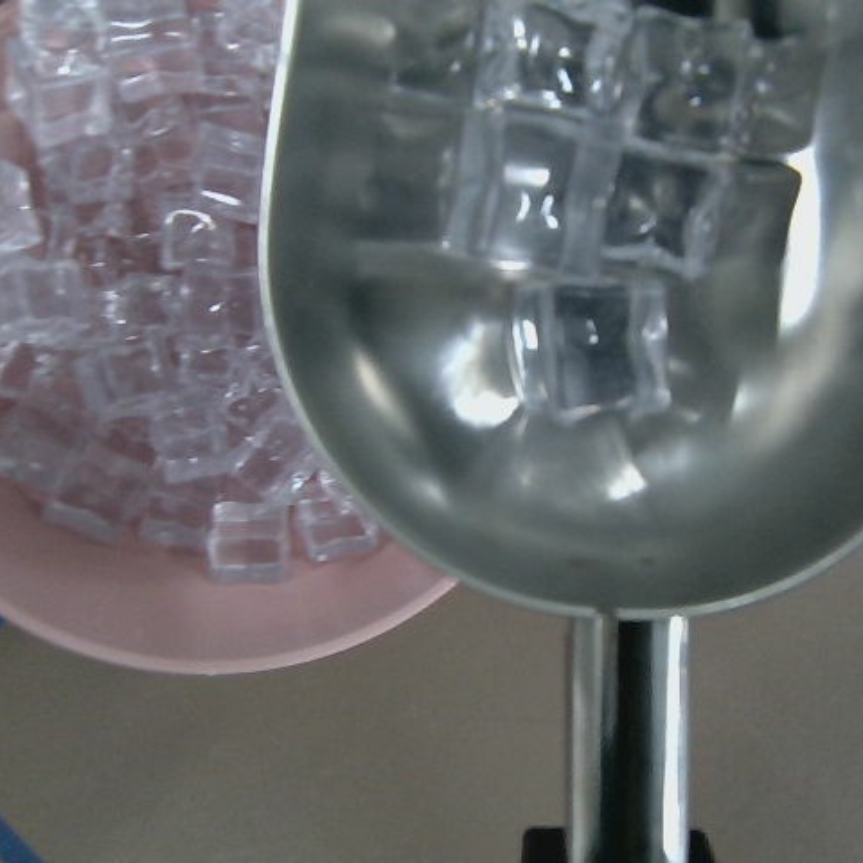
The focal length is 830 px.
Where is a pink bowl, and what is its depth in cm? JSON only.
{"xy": [133, 603], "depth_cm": 24.4}
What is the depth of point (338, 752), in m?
0.324
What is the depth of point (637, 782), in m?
0.107
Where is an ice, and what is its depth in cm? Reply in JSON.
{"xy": [249, 540], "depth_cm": 27.2}
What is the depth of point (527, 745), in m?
0.334
